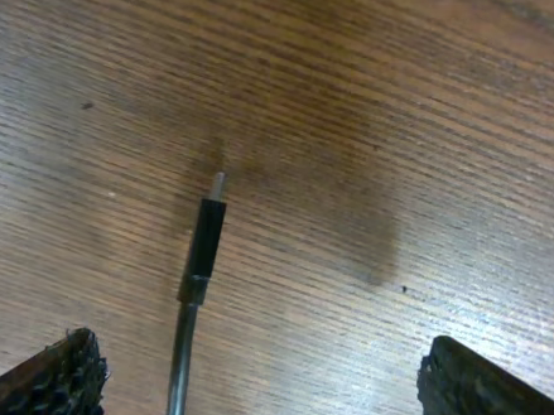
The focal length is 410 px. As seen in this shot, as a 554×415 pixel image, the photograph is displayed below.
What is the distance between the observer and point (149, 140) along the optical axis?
103 millimetres

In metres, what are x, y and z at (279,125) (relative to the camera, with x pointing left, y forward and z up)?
(-0.001, 0.100, 0.020)

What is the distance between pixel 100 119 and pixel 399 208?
0.260 feet

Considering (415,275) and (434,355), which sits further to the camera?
(415,275)

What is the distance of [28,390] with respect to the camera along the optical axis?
67mm

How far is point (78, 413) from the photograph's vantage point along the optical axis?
84mm

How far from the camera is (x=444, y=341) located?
8.9cm

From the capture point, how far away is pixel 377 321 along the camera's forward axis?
11.9 cm

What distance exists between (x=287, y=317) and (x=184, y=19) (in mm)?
83

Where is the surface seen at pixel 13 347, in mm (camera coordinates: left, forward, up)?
(85, 129, -45)

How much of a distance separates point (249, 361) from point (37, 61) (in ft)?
0.33

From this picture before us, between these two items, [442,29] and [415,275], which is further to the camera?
[415,275]

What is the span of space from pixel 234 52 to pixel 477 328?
0.328ft

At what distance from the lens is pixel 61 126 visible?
103mm

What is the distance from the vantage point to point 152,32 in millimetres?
94

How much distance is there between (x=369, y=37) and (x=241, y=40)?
29 mm

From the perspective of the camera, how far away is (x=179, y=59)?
3.76 inches

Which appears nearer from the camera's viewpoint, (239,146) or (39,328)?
(239,146)

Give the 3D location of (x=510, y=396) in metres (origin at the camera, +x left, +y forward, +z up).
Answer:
(-0.037, 0.066, -0.030)

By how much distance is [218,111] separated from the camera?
9.9 cm

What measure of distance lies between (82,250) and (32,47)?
0.179ft
